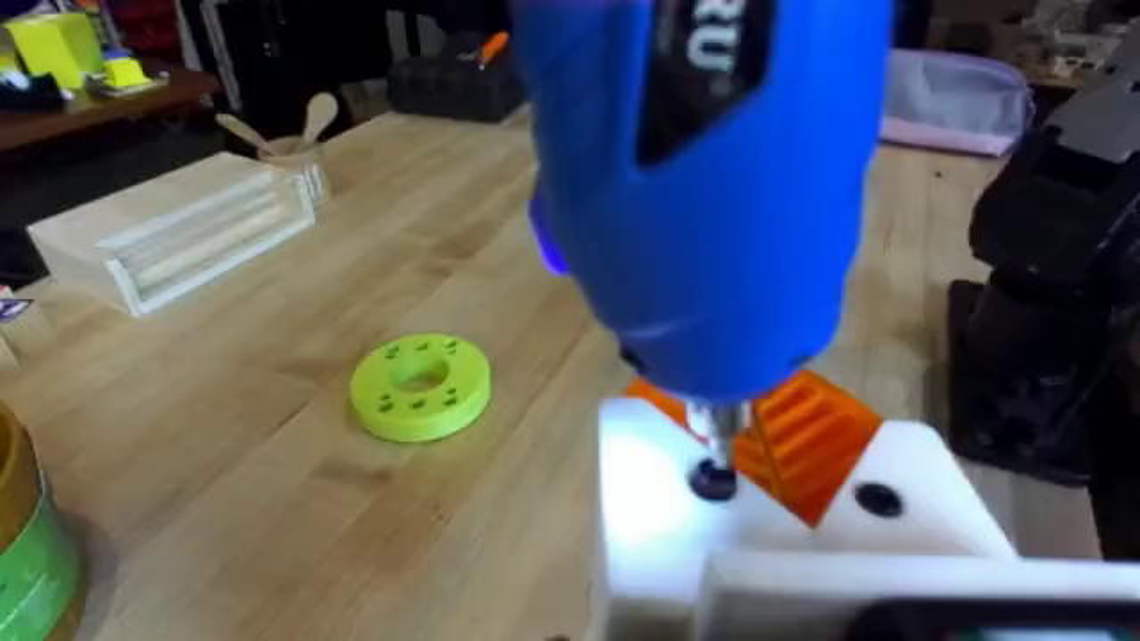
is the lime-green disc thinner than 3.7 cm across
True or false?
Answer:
false
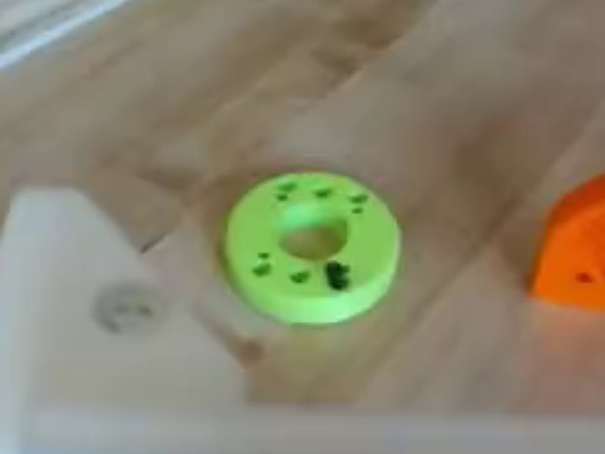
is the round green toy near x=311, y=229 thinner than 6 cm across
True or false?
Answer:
false
